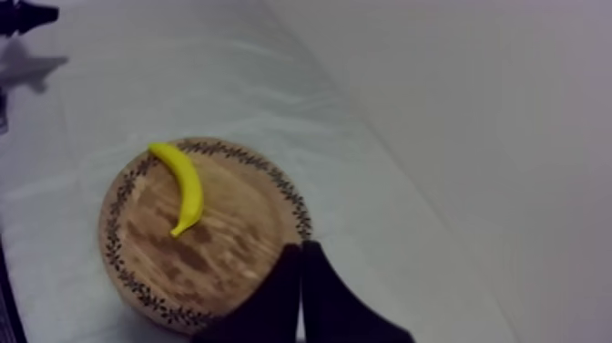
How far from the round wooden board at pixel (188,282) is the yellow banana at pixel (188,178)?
Around 14.1 cm, point to point.
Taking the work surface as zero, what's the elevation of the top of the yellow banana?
Its top is 3.2 cm up.
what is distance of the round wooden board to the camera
Close to 41.9 cm.
